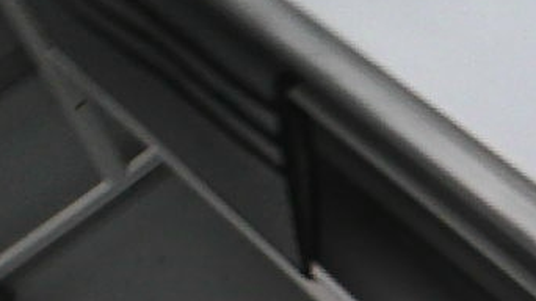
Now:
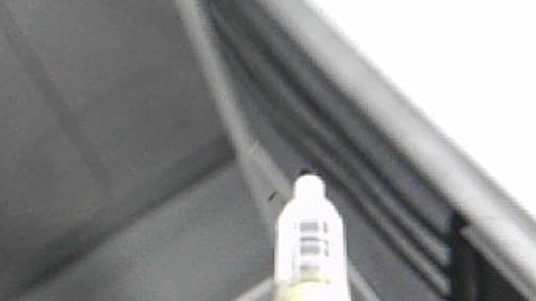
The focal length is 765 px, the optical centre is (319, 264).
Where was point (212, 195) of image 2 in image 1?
[12, 108]
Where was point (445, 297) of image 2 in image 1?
[279, 167]
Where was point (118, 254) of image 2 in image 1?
out of view
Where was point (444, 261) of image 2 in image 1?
[273, 129]
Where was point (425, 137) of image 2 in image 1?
out of view
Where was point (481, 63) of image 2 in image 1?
out of view
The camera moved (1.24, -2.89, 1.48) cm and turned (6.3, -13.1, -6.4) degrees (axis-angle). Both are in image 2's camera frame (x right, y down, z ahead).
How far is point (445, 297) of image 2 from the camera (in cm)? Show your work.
In image 1: (279, 167)
Lens distortion: small
With the camera's turn undone = (279, 167) rotated by (-6.3, 13.1, 6.4) degrees = (461, 257)
Parallax in y = 257 - 297 = -40 px
Pixels from centre = 257 - 264 = -7 px
Depth = (focal length · move down - pixels from centre · move ahead) / parallax = (765 · (-2.89) - (-7) · 1.48) / (-40) = (-2210.85 - (-10.36)) / (-40) = -2200.49 / (-40) = 55.0 cm
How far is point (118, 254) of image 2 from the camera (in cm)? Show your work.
In image 1: out of view, so can't triangulate
Estimated depth ≈ 141.2 cm
